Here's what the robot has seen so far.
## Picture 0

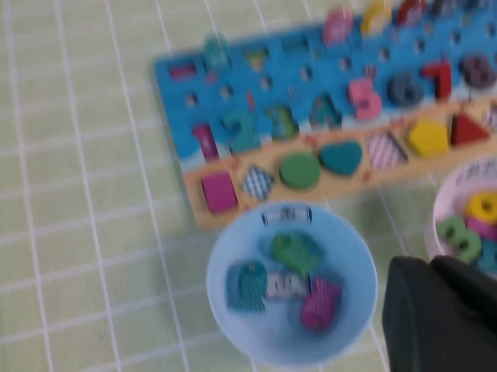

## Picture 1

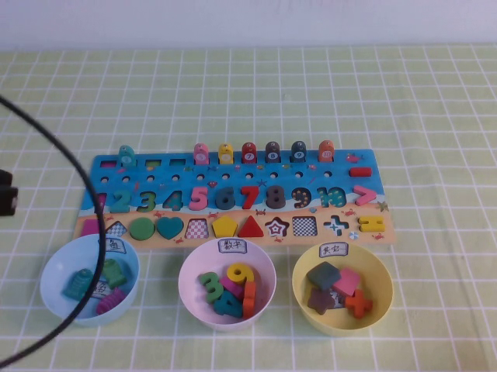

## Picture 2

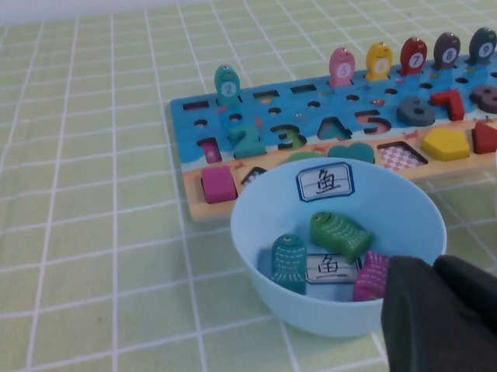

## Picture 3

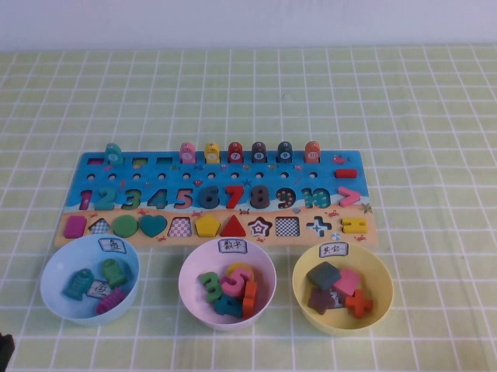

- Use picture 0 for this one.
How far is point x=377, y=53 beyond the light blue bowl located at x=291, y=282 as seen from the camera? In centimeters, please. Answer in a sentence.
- Depth difference is 9 centimetres.
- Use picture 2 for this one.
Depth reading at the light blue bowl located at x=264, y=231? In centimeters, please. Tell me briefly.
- Around 30 centimetres.
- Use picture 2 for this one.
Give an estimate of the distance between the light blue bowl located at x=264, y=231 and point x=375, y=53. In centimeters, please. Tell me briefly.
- Estimated: 26 centimetres.
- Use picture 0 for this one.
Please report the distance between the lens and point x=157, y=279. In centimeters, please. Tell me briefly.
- Somewhere near 37 centimetres.
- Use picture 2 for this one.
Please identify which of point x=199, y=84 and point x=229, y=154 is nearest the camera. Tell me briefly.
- Point x=229, y=154, I think.
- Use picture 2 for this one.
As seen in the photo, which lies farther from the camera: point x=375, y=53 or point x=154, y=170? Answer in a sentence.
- Point x=375, y=53 is deeper.
